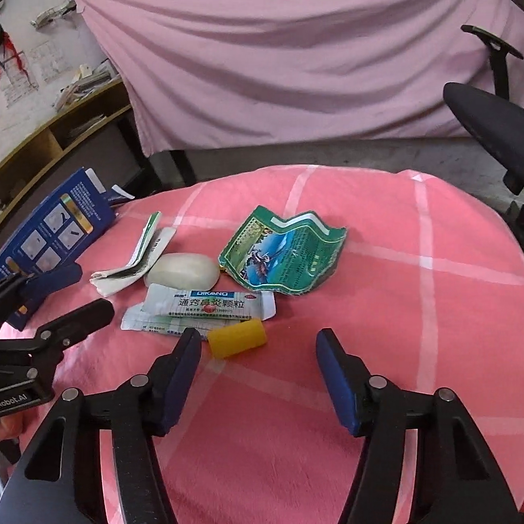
Q: Find a pink cloth. Give the pixel, then the depth in cm.
A: (399, 282), 12.9 centimeters
Q: Okay, and how long is the yellow cap?
A: 3.0 centimeters
